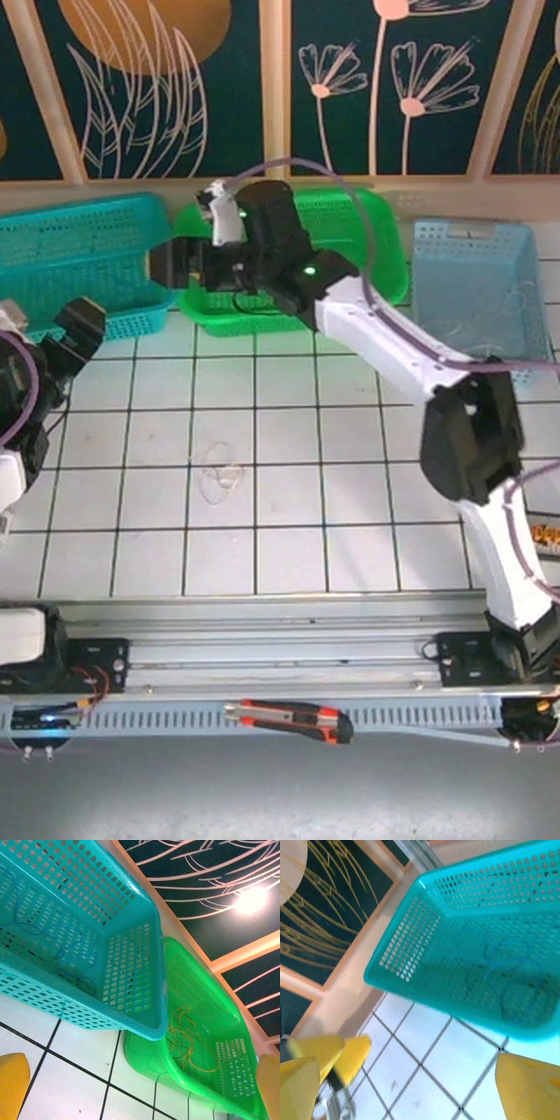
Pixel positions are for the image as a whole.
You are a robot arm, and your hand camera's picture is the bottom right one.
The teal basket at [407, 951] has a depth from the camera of 19.4 inches.
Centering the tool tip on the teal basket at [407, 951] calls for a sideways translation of 0.4 inches right.
